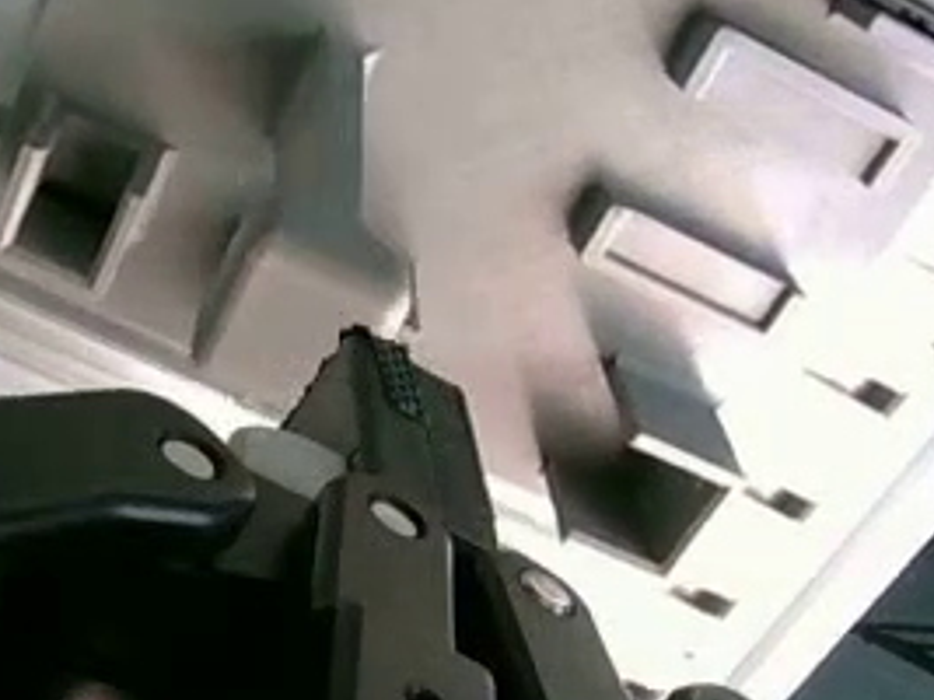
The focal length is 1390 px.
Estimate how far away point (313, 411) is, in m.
0.161
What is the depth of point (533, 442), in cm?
38.9
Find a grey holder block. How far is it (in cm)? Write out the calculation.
Position in the image: (816, 120)
Endpoints: (675, 46), (900, 167)
Span in pixels = √((900 - 675)² + (167 - 46)²) = 255 px
True span ≈ 6.2 cm
Depth = focal length × true span / span in pixels = 1390 × 6.2 / 255 = 33.8 cm
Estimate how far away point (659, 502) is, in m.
0.375
